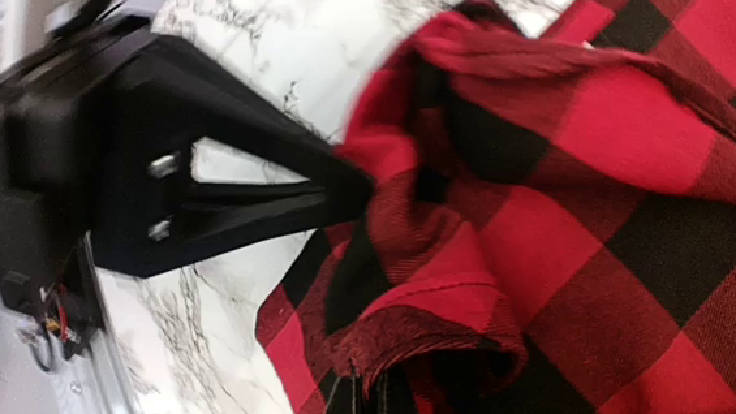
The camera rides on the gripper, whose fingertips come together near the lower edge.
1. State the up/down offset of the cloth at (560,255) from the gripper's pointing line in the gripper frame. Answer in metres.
0.005 m up
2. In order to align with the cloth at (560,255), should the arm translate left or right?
right
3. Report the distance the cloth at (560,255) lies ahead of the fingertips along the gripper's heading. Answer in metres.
0.044 m
